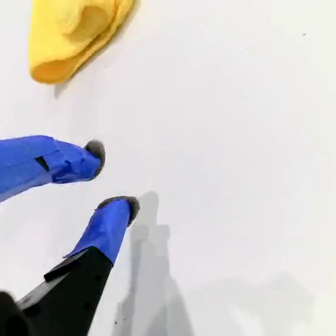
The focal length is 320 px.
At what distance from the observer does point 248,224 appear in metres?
0.131

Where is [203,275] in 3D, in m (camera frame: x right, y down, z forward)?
(0.015, 0.047, 0.139)

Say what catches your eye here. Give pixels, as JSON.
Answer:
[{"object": "folded yellow towel", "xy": [74, 36]}, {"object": "white table", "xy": [259, 140]}]

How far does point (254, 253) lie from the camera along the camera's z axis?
0.417ft

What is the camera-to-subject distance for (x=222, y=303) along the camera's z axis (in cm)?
13.0

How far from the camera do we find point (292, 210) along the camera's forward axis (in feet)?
0.401

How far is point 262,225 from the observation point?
128 millimetres

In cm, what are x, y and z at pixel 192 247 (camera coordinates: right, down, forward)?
(1.1, 3.6, 14.5)

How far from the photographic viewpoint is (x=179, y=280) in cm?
14.5

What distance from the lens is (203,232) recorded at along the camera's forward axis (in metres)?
0.143

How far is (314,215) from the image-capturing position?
0.117 meters
